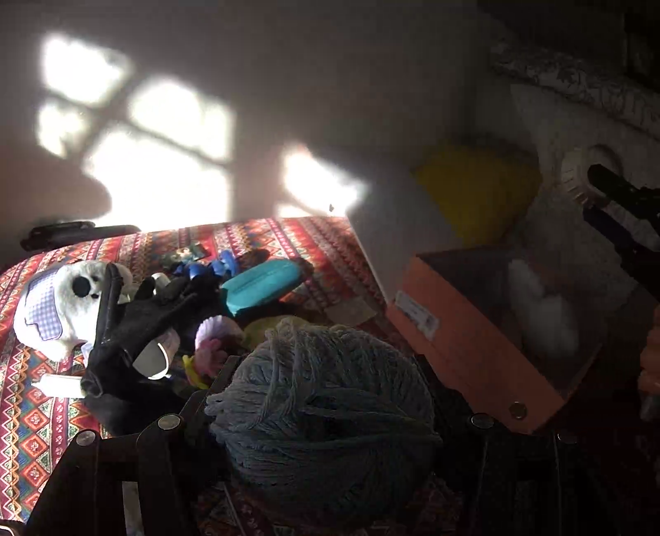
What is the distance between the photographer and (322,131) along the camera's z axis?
0.538 metres

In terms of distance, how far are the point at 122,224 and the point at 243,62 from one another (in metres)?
0.437

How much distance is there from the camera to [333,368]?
7.9cm

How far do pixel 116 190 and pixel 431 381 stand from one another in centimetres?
63.2

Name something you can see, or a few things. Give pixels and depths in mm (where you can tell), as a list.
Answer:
- patterned cloth [37,417]
- grey-blue yarn ball [322,417]: 68 mm
- orange box [461,351]: 301 mm

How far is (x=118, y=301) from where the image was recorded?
0.315 metres

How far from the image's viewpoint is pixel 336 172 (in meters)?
0.541

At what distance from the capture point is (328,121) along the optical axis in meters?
0.527

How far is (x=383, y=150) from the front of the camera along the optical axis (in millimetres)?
626

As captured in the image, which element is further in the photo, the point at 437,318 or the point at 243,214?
the point at 243,214

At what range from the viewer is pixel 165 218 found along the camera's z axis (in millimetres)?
513

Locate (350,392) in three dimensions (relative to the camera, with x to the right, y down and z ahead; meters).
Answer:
(0.007, 0.035, 0.073)

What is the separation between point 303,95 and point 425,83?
330 mm

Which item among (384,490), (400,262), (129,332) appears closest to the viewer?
(384,490)

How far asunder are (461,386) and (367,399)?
0.996 ft

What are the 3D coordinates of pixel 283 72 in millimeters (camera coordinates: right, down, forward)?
(-90, -409, 415)

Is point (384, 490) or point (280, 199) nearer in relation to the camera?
point (384, 490)

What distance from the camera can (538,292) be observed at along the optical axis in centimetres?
36.1
